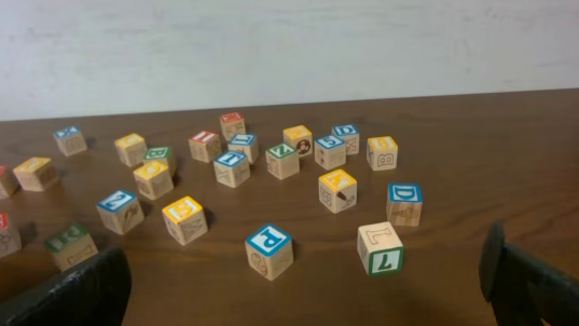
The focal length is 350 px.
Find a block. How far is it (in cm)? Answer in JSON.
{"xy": [269, 243], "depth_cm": 29.5}
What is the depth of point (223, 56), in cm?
58.2
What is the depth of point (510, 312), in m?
0.085
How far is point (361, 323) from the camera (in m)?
0.264
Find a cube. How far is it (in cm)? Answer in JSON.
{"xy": [378, 244], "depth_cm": 29.0}
